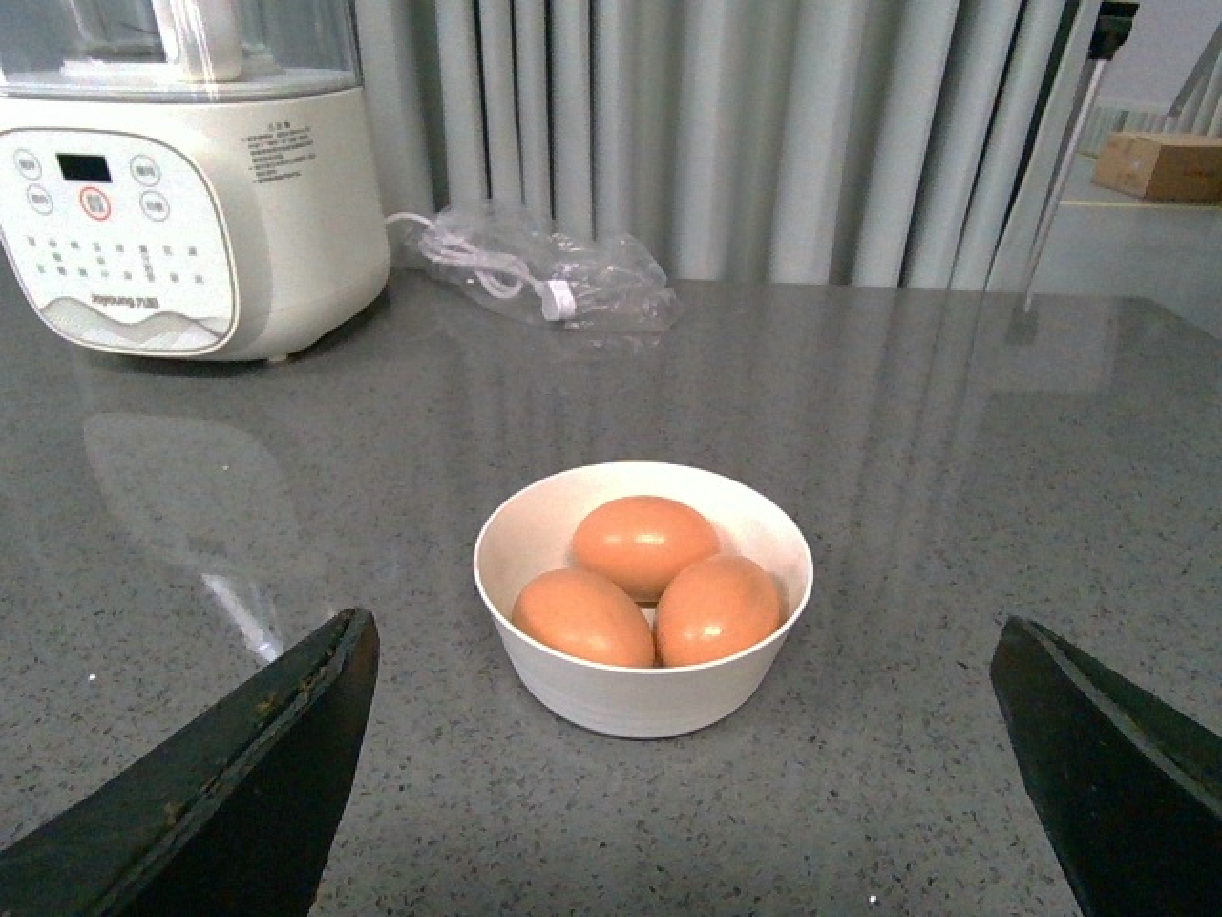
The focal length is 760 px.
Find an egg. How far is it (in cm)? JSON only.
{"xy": [718, 606], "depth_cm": 24.7}
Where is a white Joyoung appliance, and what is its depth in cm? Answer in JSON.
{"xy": [193, 211], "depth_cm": 43.0}
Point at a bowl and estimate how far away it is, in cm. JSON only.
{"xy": [524, 535], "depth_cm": 29.2}
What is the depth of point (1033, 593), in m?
0.327
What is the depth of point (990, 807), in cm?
23.6
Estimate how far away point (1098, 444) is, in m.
0.446
